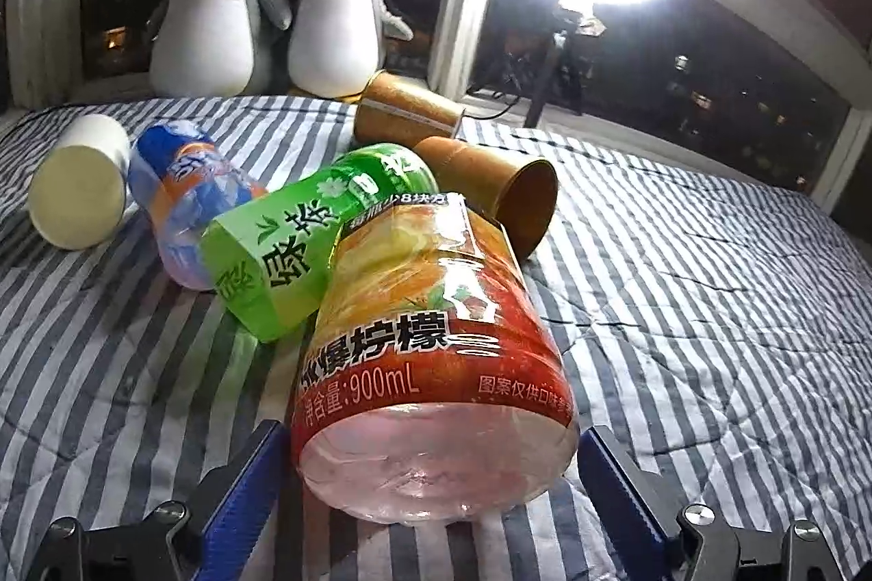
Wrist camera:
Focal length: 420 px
For the large red-labelled bottle at (x=434, y=363) versus the green tea bottle at (x=311, y=240) in the camera frame, the vertical direction is down.
If the robot picked up the large red-labelled bottle at (x=434, y=363), it would carry it to the blue-orange soda bottle at (x=187, y=199) by moving it to the left in the frame.
the on-screen vertical direction for getting the blue-orange soda bottle at (x=187, y=199) to the large red-labelled bottle at (x=434, y=363) is down
